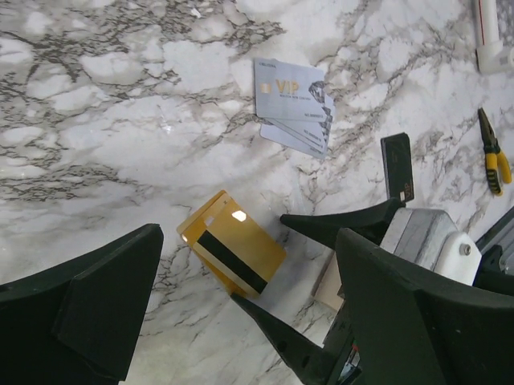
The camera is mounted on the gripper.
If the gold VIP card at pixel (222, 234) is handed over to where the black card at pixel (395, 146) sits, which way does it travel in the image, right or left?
right
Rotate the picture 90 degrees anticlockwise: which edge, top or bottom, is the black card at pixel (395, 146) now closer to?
top
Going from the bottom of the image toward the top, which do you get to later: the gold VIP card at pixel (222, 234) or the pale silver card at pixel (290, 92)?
the pale silver card
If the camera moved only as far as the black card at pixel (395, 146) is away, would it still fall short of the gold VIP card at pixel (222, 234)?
no
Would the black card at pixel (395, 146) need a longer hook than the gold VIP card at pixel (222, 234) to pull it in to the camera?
yes
